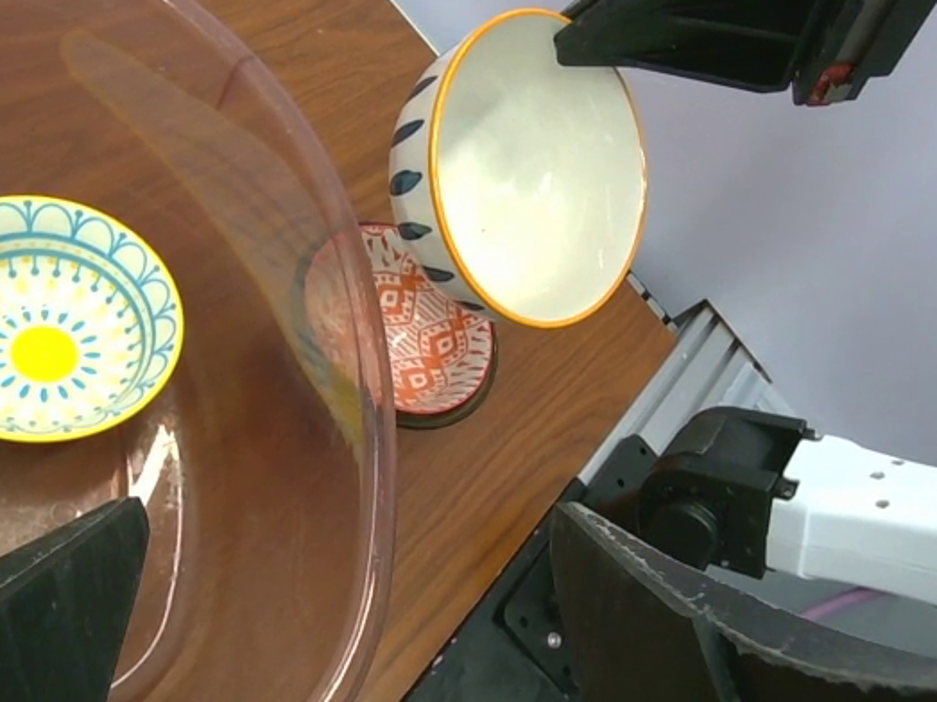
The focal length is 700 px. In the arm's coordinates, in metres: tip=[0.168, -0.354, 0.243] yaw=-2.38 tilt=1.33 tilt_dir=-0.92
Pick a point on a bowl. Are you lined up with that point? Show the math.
Bowl: at (518, 187)
Going straight down, the gripper lands at: (159, 655)
Error right in the image ≈ 0.094 m
Error up in the image ≈ 0.176 m
Image right, in the arm's axes = (cos(yaw), sin(yaw)) = (cos(-2.38), sin(-2.38)) = (-0.724, -0.690)
Image up, in the arm's axes = (-sin(yaw), cos(yaw)) = (0.690, -0.724)
Move = error right · image right + error up · image up = 0.094 · (-0.724, -0.690) + 0.176 · (0.690, -0.724) = (0.053, -0.192) m
Target = tip + move = (0.168, -0.354) + (0.053, -0.192) = (0.221, -0.546) m
Length of the move = √(0.053² + (-0.192)²) = 0.199 m
Lined up (within 0.02 m)? 0.199 ≥ 0.02, so no
